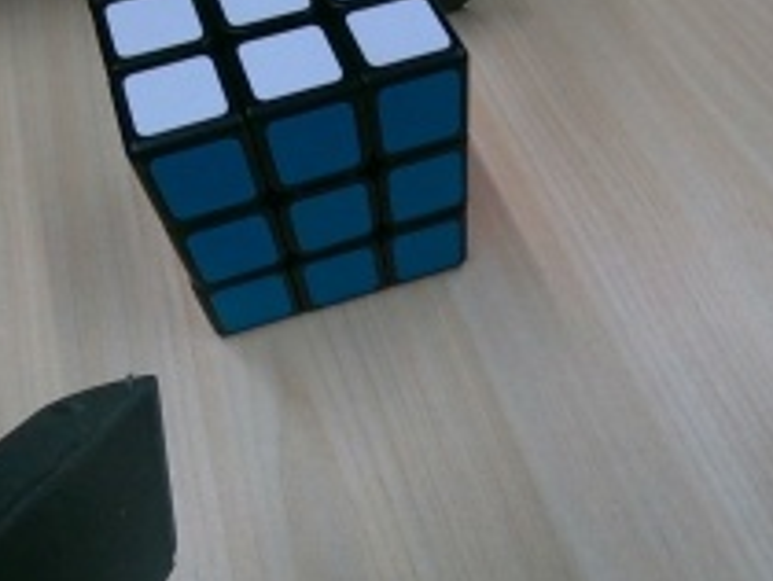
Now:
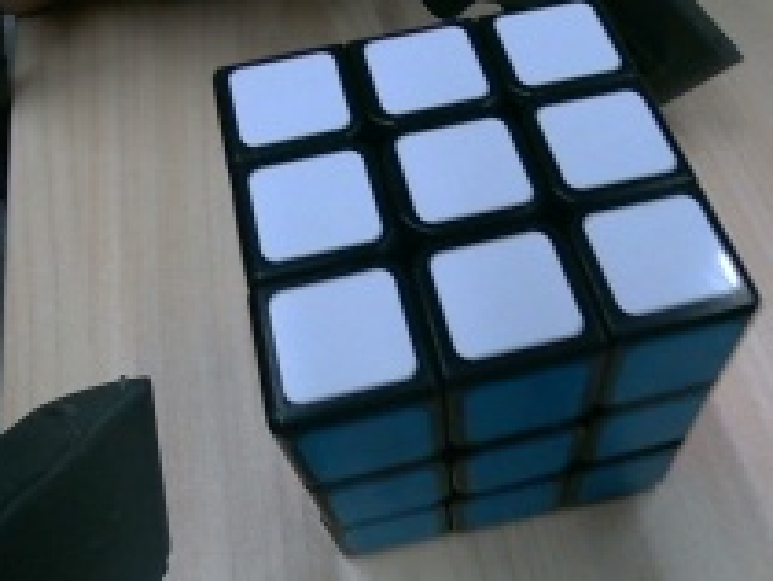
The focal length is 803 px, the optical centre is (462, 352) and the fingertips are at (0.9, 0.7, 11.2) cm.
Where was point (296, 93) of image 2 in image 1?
out of view
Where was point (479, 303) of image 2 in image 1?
[270, 67]
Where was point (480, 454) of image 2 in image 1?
[297, 200]
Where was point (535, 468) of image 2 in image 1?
[348, 228]
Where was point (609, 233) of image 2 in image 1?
[361, 20]
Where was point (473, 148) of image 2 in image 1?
out of view
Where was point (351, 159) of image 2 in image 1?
out of view
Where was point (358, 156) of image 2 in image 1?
out of view
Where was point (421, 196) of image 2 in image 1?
[229, 8]
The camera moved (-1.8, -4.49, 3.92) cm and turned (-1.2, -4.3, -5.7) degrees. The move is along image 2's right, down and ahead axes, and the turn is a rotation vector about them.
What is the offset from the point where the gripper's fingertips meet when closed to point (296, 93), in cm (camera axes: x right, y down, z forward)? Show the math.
In image 1: out of view, so can't triangulate
Depth: about 10.5 cm
Right of the camera = (x - centre x) * depth / focal length = (296 - 462) * 10.5 / 803 = -2.2 cm
Down from the camera = (y - centre y) * depth / focal length = (93 - 352) * 10.5 / 803 = -3.4 cm
From the fingertips = (right, down, depth) - fingertips = (-2.2, -3.4, 10.5) - (0.9, 0.7, 11.2) = (-3.1, -4.1, -0.7) cm
Would closing now pinch that exact spot? no
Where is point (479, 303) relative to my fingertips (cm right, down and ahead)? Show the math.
In image 1: (270, 67)
Lens distortion: small
Corrected for the turn = (270, 67) rotated by (1.2, 4.3, 5.7) degrees = (361, 37)
Disparity in y = 37 - 303 = -266 px
Pixels from centre = 37 - 352 = -315 px
Depth = (focal length * move down - pixels from centre * move ahead) / disparity = (803 * (-4.49) - (-315) * 3.92) / (-266) = (-3605.47 - (-1234.8)) / (-266) = -2370.67 / (-266) = 8.9 cm
Right of the camera = (x - centre x) * depth / focal length = (479 - 462) * 8.9 / 803 = 0.2 cm
Down from the camera = (y - centre y) * depth / focal length = (303 - 352) * 8.9 / 803 = -0.5 cm
From the fingertips = (right, down, depth) - fingertips = (0.2, -0.5, 8.9) - (0.9, 0.7, 11.2) = (-0.7, -1.2, -2.3) cm
Would closing now pinch that exact spot? no
